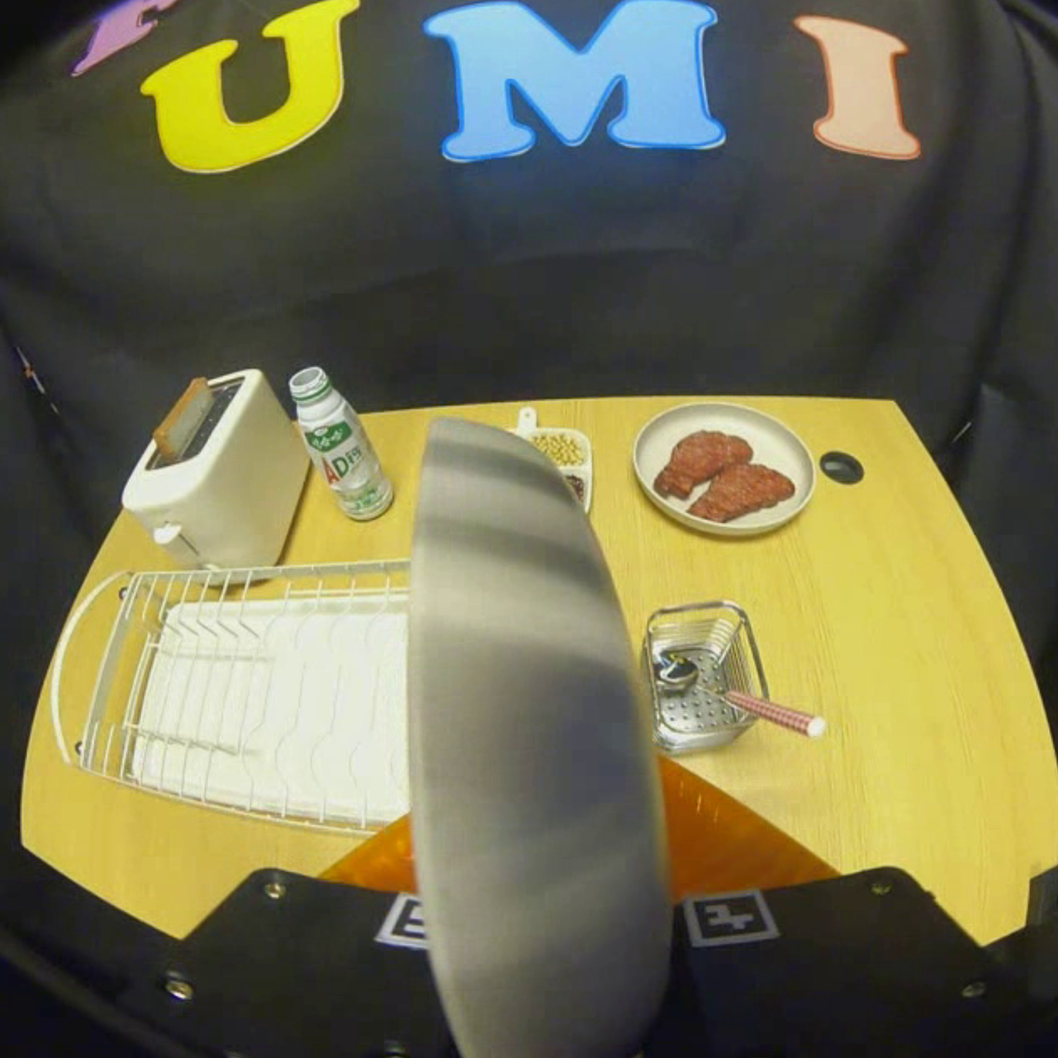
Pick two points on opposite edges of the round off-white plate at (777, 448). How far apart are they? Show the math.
Physical size ≈ 19.8 cm
Edges: (632, 453), (814, 484)
Size in pixels = √((814 − 632)² + (484 − 453)²) = 185 px
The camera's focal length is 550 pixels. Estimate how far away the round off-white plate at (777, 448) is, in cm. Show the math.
Distance = focal length × physical size / size in pixels = 550 × 19.8 / 185 = 58.9 cm
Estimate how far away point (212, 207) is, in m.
0.42
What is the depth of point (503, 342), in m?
0.68
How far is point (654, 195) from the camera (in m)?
0.52
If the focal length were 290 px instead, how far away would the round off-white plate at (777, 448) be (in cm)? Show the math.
Distance = focal length × physical size / size in pixels = 290 × 19.8 / 185 = 31.0 cm
